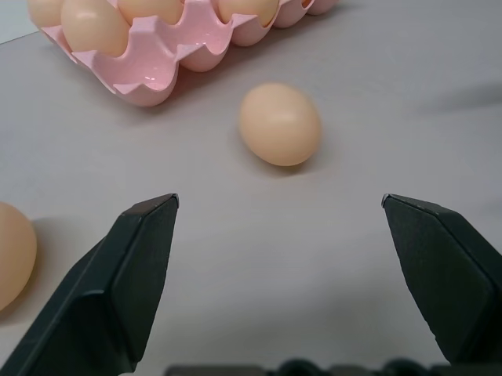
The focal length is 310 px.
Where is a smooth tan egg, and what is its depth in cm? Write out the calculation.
Pixel: (92, 23)
Opposite edges: (63, 28), (129, 28)
Span in the image = 129 - 63 = 66 px
True span ≈ 3.9 cm
Distance from the camera = focal length · true span / span in the image = 310 · 3.9 / 66 = 18.3 cm
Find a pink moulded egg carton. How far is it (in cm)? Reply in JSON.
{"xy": [142, 76], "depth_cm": 20.0}
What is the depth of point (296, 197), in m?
0.15
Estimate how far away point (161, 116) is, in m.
0.20
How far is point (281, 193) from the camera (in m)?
0.16
